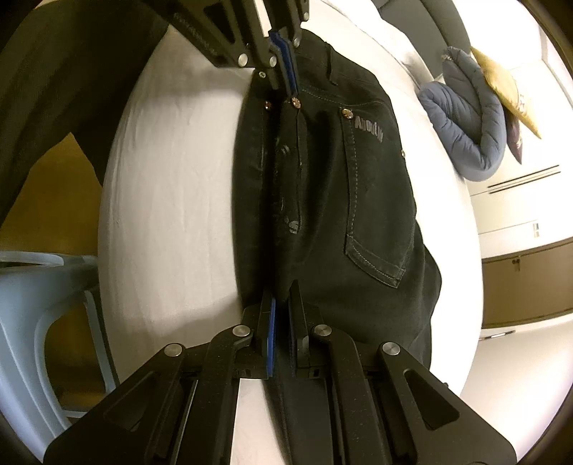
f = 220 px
The surface at x=418, y=96 is at a depth of 69 cm.
The surface at x=437, y=120 sits 67 cm from the camera.
Judging by eye, the surface at x=313, y=152 is 17 cm from the camera.
Relative to the camera, the surface at x=282, y=145 sits at a depth of 15 cm.
The surface at x=260, y=148 and the surface at x=390, y=90 differ in depth, and the closer of them is the surface at x=260, y=148.
Measured in 3D, the distance from the surface at x=313, y=152 to the surface at x=282, y=145 is 3 cm.
The segment joining the surface at x=451, y=106 and the surface at x=437, y=120 has a length of 13 cm.
The camera sees the surface at x=451, y=106 at a depth of 64 cm.
